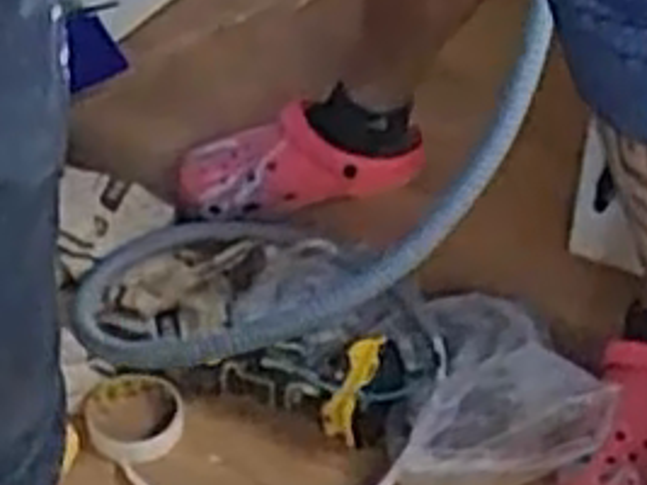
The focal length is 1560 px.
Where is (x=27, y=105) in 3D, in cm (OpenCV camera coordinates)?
(-12.7, -5.8, 67.1)

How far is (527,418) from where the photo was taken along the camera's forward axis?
1303mm

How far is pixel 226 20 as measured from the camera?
5.974 feet

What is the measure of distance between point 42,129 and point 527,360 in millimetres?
704

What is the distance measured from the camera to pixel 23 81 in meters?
0.666

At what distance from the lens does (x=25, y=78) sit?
2.186 feet

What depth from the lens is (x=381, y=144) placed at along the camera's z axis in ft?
5.110

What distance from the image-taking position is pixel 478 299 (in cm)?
143.6

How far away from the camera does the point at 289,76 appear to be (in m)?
1.738

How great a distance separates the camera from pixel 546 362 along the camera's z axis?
1303 millimetres

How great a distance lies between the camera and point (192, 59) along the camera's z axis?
1803mm

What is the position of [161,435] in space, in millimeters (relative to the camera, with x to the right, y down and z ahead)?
(-140, 166, 1335)

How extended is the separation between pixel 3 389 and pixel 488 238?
0.852m

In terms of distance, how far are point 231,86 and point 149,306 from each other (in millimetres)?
480

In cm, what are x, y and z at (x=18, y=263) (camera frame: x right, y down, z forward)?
(-13.6, 0.9, 69.5)

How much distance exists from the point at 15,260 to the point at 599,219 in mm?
869
